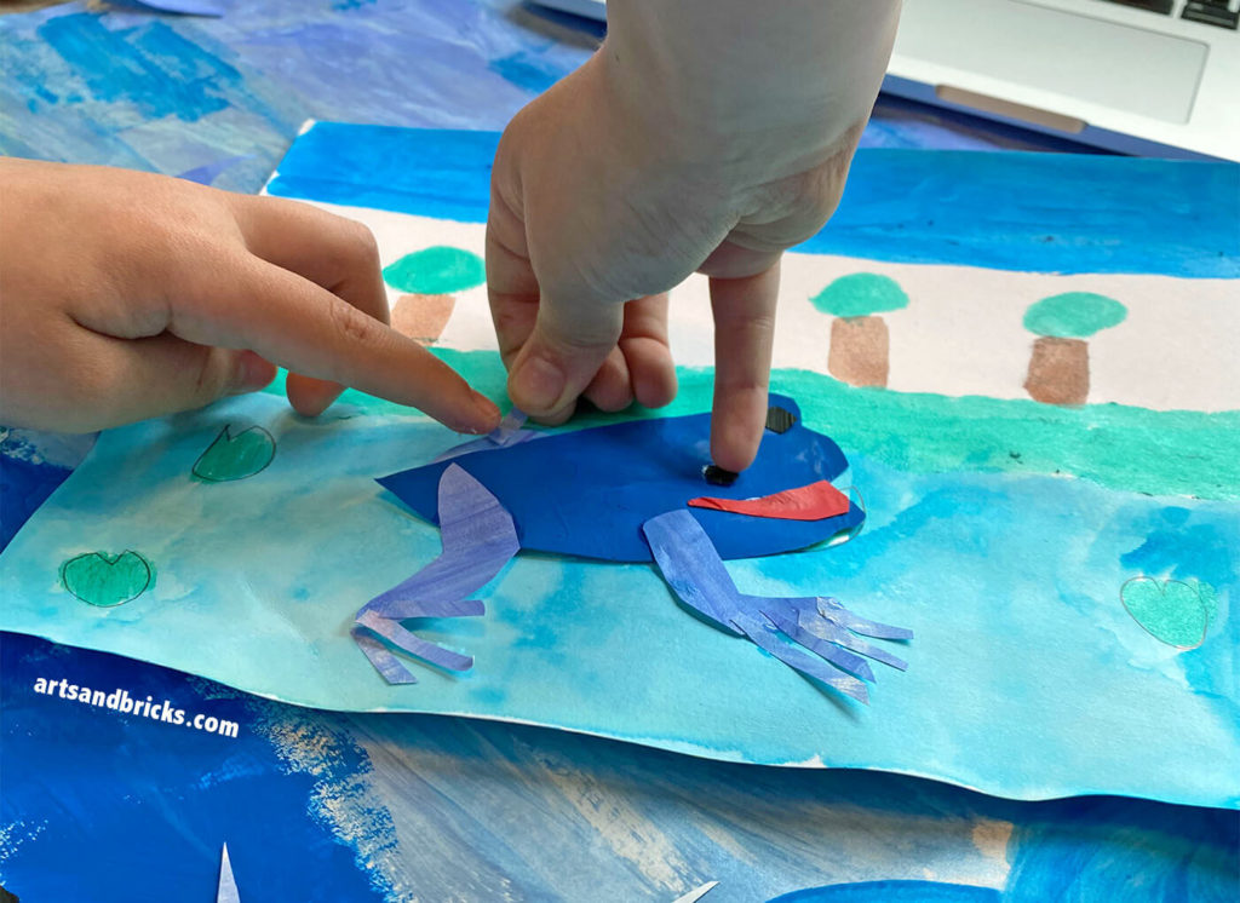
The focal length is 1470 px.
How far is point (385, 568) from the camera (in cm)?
40.3
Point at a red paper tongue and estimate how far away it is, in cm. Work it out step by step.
Location: (784, 502)
Edges: (689, 507), (847, 501)
Apparent size = √((847 - 689)² + (507 - 501)²) = 158 px
Actual size ≈ 4.5 cm
Depth = focal length · actual size / apparent size = 1470 · 4.5 / 158 = 41.9 cm
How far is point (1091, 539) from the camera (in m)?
0.41
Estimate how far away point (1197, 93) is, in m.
0.56
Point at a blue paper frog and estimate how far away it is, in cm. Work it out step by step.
Location: (636, 524)
Edges: (383, 484), (855, 529)
Apparent size = √((855 - 383)² + (529 - 484)²) = 474 px
Actual size ≈ 13.4 cm
Depth = focal length · actual size / apparent size = 1470 · 13.4 / 474 = 41.6 cm
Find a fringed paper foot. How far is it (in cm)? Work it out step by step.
Location: (769, 613)
Edges: (642, 530), (902, 669)
Apparent size = √((902 - 642)² + (669 - 530)²) = 295 px
Actual size ≈ 7.9 cm
Depth = focal length · actual size / apparent size = 1470 · 7.9 / 295 = 39.4 cm
